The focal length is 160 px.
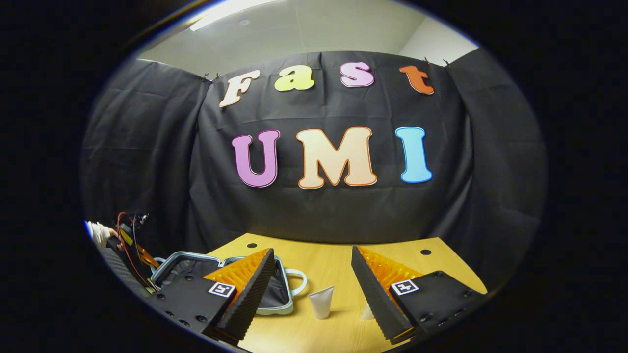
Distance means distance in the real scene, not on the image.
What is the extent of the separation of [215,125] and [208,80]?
2.084 ft

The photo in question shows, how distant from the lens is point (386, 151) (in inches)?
27.22

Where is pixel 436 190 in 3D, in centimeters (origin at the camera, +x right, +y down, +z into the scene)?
(63.4, 6.0, 63.2)

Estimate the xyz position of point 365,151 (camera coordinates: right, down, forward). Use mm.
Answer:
(245, -157, 710)

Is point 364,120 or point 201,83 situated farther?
point 201,83

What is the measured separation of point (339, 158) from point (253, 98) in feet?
2.273

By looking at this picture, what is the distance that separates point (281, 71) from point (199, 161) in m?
0.913

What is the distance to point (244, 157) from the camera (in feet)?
2.635

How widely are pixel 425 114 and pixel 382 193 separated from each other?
22.54 inches

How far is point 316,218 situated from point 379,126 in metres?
0.621

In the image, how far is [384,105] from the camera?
696 millimetres

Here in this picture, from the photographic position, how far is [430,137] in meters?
0.632

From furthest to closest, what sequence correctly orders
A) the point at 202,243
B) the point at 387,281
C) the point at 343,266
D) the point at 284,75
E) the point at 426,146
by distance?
1. the point at 202,243
2. the point at 284,75
3. the point at 426,146
4. the point at 343,266
5. the point at 387,281

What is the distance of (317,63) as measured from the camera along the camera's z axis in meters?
0.771

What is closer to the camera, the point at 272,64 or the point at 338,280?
the point at 338,280

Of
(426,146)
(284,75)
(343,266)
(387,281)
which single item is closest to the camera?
(387,281)

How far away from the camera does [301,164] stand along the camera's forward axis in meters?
0.767

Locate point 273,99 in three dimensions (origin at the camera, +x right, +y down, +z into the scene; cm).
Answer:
(-24.5, -55.4, 80.1)

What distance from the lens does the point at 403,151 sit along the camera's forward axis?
67.2 centimetres

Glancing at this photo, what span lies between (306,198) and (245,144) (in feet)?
1.573

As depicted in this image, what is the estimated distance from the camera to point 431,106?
24.53 inches

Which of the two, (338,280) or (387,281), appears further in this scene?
(338,280)

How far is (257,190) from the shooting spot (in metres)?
0.814
